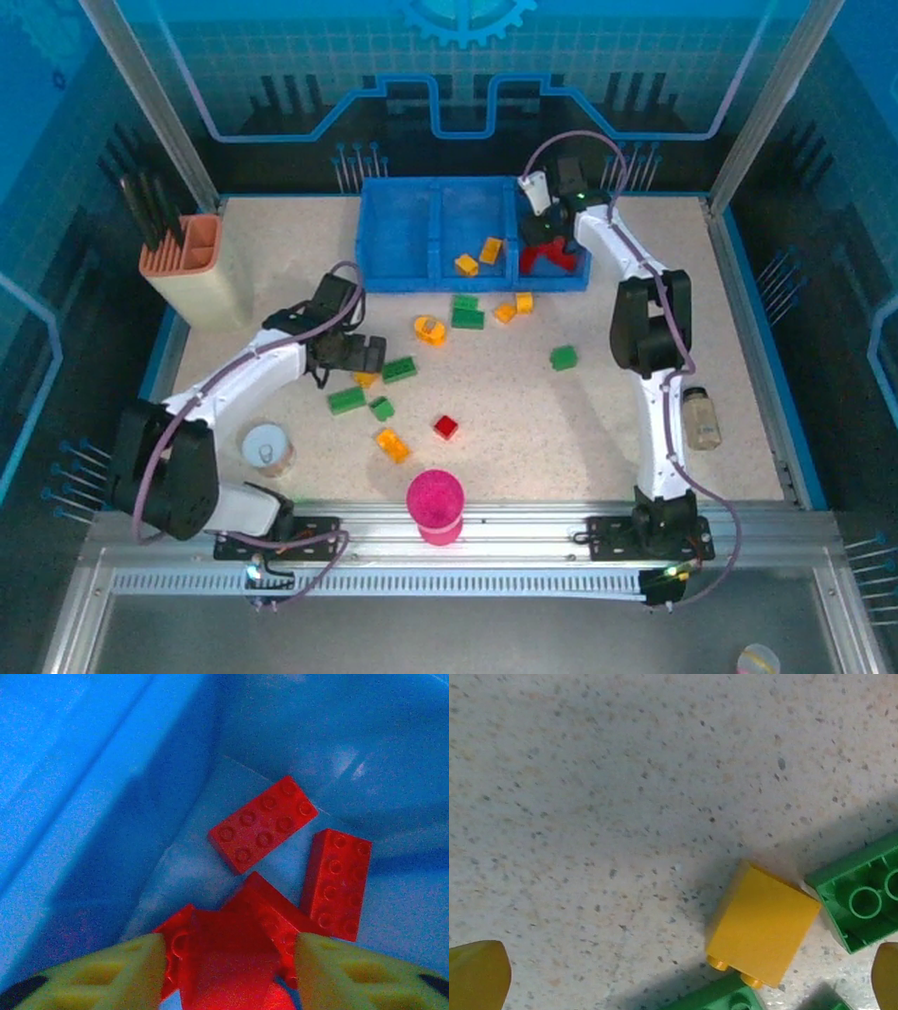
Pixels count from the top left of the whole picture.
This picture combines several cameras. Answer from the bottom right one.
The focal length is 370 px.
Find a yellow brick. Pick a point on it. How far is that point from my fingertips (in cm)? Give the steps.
Where the fingertips would meet: pixel (687, 962), depth ~ 9.3 cm
Yellow brick: pixel (761, 928), depth ~ 14.3 cm
Ahead = object depth - fingertip depth = 14.3 - 9.3 = 5.0 cm
Right of the fingertips ~ 3.0 cm
Down from the fingertips ~ 0.5 cm
Distance = sqrt(ahead**2 + right**2 + down**2) = sqrt(5.0**2 + 3.0**2 + 0.5**2) = 5.9 cm
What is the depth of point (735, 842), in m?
0.17
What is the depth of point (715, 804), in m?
0.17
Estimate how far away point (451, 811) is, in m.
0.18
